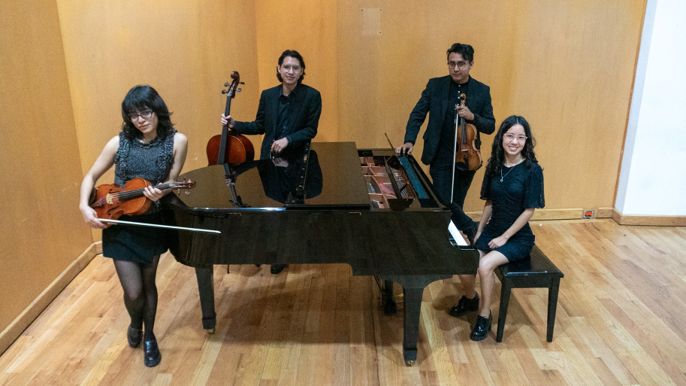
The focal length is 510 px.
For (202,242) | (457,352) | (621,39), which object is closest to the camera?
(202,242)

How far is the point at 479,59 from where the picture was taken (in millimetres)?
3877

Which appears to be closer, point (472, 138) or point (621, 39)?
point (472, 138)

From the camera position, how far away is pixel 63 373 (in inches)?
93.6

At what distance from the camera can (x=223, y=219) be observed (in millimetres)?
2103

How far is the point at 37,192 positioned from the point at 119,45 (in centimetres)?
111

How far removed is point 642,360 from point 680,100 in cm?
230

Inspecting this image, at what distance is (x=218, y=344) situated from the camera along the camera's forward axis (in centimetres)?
262

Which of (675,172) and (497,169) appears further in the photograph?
(675,172)

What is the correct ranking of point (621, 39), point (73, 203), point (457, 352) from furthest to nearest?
point (621, 39) → point (73, 203) → point (457, 352)

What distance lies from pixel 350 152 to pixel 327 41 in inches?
53.3

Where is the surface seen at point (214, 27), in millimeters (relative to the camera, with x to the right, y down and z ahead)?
(-993, -1277, 3902)

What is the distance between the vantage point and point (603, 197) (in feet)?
14.1

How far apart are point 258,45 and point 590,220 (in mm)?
3109

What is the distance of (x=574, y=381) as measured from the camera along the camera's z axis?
2337 millimetres

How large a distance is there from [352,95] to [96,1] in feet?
6.19

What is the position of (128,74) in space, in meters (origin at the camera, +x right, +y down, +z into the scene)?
(-1.46, -0.81, 3.45)

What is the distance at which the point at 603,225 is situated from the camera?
13.8 feet

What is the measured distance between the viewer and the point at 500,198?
8.45 feet

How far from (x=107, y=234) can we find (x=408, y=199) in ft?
4.34

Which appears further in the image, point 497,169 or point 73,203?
point 73,203

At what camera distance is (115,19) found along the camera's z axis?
331 centimetres

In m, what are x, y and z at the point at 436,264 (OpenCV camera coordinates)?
(0.39, 0.30, 2.16)
